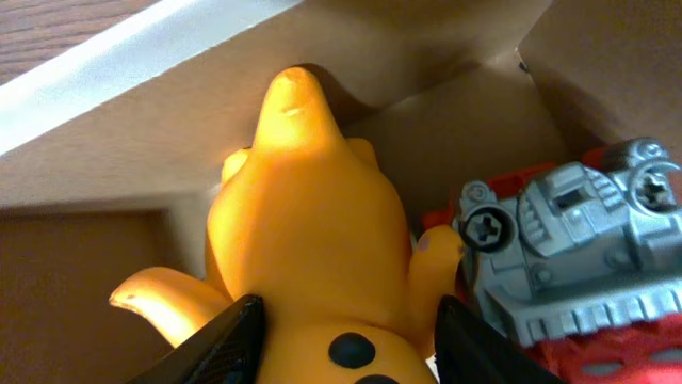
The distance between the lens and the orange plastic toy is 8.9 centimeters.
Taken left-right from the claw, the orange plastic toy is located 0.8 centimeters left.
